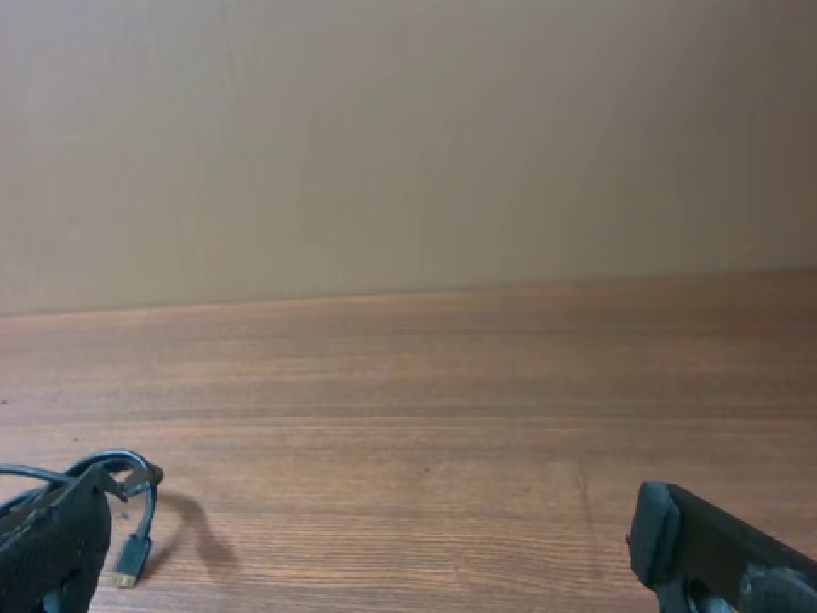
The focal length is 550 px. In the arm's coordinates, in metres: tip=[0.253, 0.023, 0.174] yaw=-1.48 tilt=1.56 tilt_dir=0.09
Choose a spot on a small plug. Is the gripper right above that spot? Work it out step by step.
Small plug: pixel (137, 547)
Going straight down, the gripper lands: below the picture
Gap right in the picture: about -0.167 m
Gap up in the picture: about 0.166 m
Picture right, in the arm's axes = (cos(yaw), sin(yaw)) = (cos(-1.48), sin(-1.48)) = (0.091, -0.996)
Picture up, in the arm's axes = (-sin(yaw), cos(yaw)) = (0.996, 0.091)
Move = gap right * picture right + gap up * picture up = -0.167 * (0.091, -0.996) + 0.166 * (0.996, 0.091) = (0.150, 0.181) m
Goal = tip + move = (0.253, 0.023) + (0.150, 0.181) = (0.403, 0.204) m
Length of the move = sqrt(0.150^2 + 0.181^2) = 0.235 m
Lined up (within 0.02 m)? 0.235 >= 0.02, so no
